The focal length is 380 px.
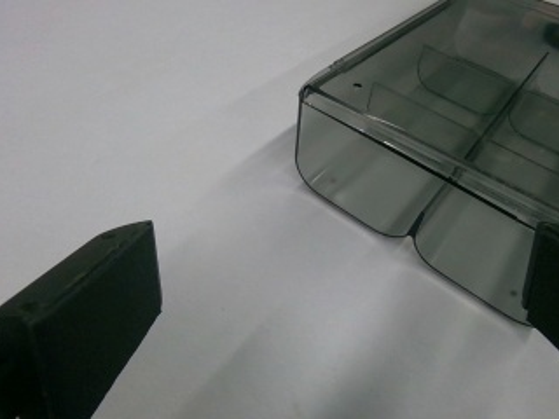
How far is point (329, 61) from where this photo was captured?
255mm

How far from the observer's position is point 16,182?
175 mm

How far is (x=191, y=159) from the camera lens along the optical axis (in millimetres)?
189

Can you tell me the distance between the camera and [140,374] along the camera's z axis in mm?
126

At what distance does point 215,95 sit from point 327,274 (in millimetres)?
130

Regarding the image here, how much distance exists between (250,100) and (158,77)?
0.191 feet

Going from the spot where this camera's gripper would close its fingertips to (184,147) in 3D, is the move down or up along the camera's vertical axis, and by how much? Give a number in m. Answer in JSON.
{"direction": "up", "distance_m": 0.039}

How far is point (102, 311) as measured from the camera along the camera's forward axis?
0.237 ft

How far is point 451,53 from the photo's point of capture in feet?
0.849

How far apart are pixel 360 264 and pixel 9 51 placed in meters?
0.244

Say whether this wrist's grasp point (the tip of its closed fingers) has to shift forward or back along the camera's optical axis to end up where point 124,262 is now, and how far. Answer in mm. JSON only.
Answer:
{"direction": "back", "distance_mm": 35}

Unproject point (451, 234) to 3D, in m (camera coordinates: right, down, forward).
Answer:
(0.063, 0.009, 0.133)

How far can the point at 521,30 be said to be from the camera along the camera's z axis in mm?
233

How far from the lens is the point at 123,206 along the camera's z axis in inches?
6.65

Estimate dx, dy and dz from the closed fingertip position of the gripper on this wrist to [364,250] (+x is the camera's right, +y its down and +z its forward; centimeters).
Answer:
(1.8, 1.0, 4.7)

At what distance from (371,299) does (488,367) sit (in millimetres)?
47

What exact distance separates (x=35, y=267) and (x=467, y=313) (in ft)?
0.544

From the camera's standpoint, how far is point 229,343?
0.133 m

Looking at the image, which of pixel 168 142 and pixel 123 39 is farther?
pixel 123 39

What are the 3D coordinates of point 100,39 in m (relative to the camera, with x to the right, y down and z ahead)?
(-0.116, -0.111, 0.256)

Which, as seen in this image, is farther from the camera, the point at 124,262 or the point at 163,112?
the point at 163,112

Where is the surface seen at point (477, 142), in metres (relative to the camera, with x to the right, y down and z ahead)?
(0.111, -0.038, 0.204)

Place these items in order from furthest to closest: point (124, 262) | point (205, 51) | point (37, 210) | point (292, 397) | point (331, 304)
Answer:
point (205, 51) > point (37, 210) > point (331, 304) > point (292, 397) > point (124, 262)

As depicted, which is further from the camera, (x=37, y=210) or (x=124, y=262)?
(x=37, y=210)

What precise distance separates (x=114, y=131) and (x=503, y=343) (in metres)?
0.201

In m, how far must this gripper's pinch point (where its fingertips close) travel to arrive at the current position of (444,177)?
0.041

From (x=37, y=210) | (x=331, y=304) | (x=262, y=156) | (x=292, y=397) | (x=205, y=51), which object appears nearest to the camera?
(x=292, y=397)
